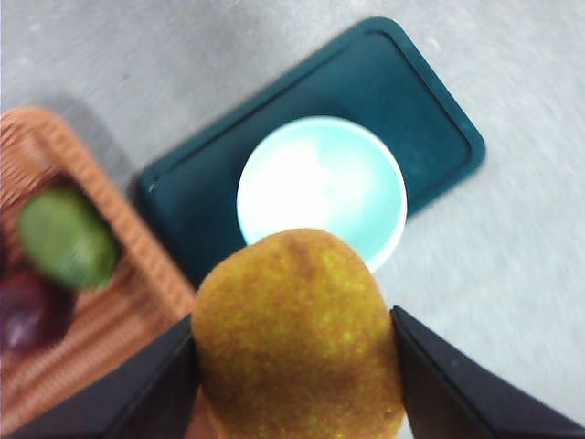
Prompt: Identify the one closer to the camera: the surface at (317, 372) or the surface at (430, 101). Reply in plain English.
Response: Of the surface at (317, 372) and the surface at (430, 101), the camera is closer to the surface at (317, 372).

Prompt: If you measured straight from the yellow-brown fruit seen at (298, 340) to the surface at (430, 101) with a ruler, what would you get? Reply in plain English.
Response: The yellow-brown fruit seen at (298, 340) and the surface at (430, 101) sit about 32.0cm from each other.

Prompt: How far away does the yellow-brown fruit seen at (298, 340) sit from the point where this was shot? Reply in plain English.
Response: In camera coordinates, the yellow-brown fruit seen at (298, 340) has a depth of 9.0cm.

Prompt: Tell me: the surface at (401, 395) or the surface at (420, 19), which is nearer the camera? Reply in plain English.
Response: Out of the surface at (401, 395) and the surface at (420, 19), closest to the camera is the surface at (401, 395).

